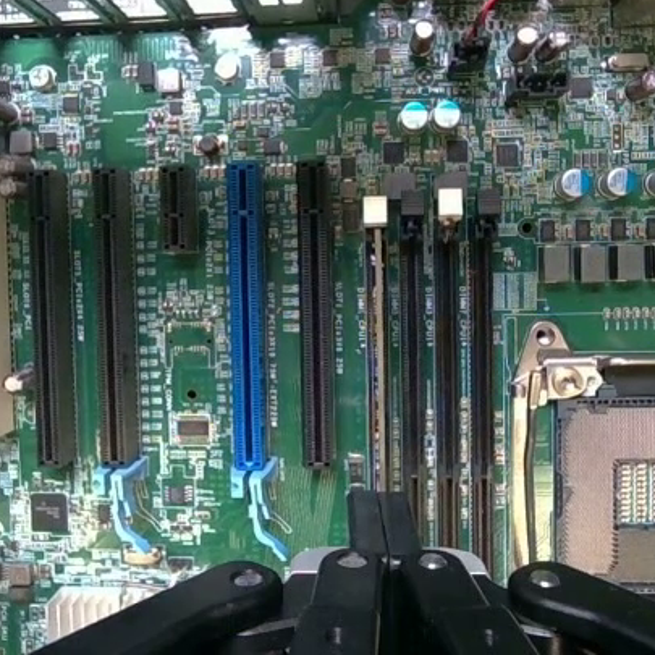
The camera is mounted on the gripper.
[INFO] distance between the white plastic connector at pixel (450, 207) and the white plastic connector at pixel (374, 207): 21 mm.
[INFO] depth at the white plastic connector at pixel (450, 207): 172 mm.
